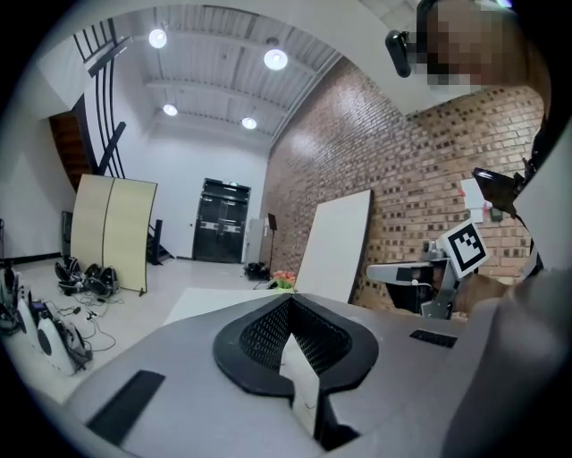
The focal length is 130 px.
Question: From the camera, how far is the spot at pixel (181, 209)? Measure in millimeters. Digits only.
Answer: 4334

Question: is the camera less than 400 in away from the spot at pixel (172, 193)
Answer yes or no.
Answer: Yes

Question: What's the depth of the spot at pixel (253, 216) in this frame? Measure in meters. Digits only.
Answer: 5.729

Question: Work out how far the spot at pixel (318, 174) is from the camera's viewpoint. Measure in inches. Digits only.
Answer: 88.5

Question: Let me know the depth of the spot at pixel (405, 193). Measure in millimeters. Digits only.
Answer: 984

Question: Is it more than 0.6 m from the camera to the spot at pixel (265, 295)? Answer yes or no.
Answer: Yes

